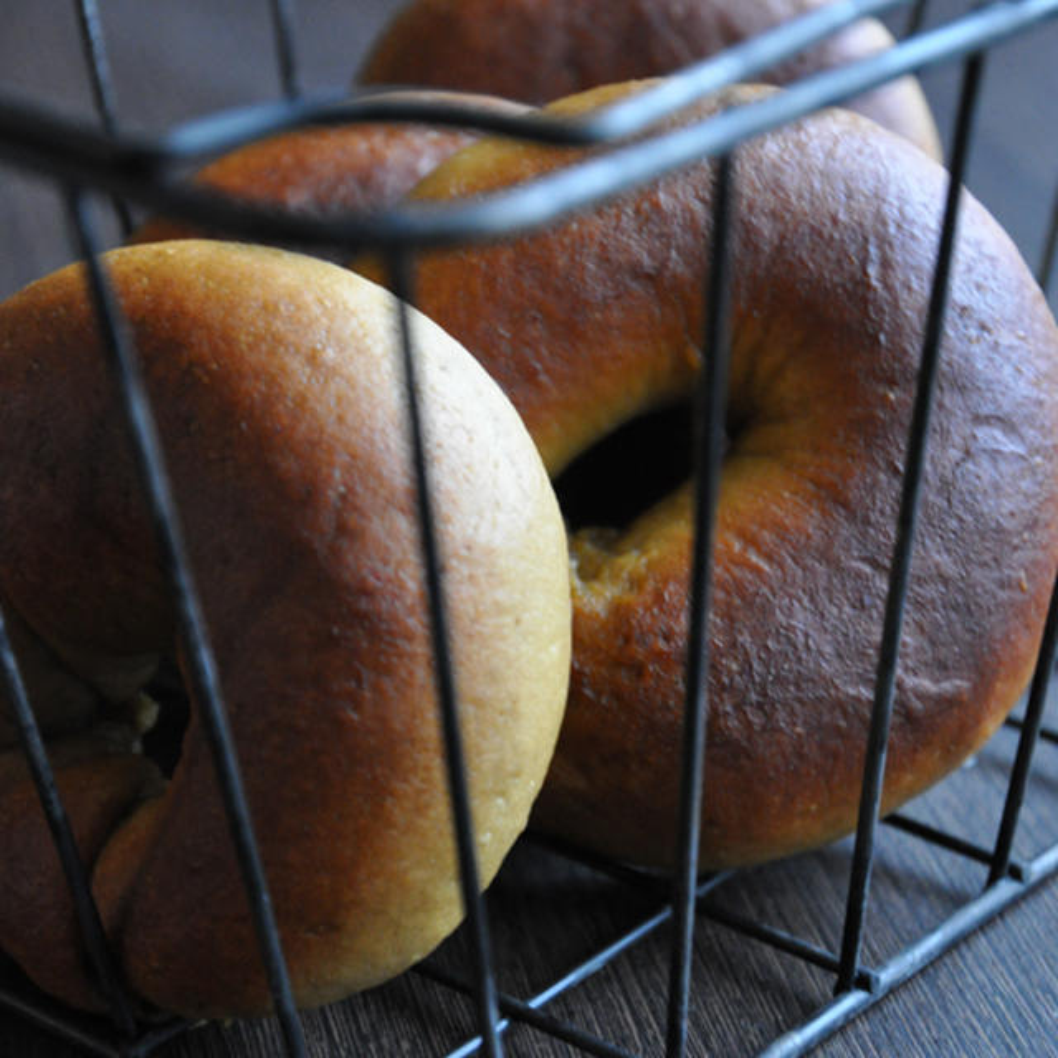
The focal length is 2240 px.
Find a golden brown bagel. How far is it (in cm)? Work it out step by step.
Position in the image: (333, 166)
Opposite edges: (131, 238), (521, 109)
Span in pixels = sqrt((521 - 131)^2 + (238 - 109)^2) = 411 px
Real span ≈ 6.2 cm
Depth = focal length * real span / span in pixels = 2240 * 6.2 / 411 = 33.8 cm
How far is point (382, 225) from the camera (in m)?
0.19
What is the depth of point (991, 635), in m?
0.29
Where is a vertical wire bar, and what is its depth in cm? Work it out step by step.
Position in the image: (908, 543)
Opposite edges: (842, 986), (981, 53)
Span in pixels = sqrt((981 - 842)^2 + (986 - 53)^2) = 943 px
Real span ≈ 10.9 cm
Depth = focal length * real span / span in pixels = 2240 * 10.9 / 943 = 25.9 cm
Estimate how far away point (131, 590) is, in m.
0.27
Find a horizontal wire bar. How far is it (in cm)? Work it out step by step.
Position in the image: (782, 941)
Opposite edges: (701, 906), (873, 981)
Span in pixels = sqrt((873 - 701)^2 + (981 - 906)^2) = 188 px
Real span ≈ 2.4 cm
Depth = focal length * real span / span in pixels = 2240 * 2.4 / 188 = 28.6 cm
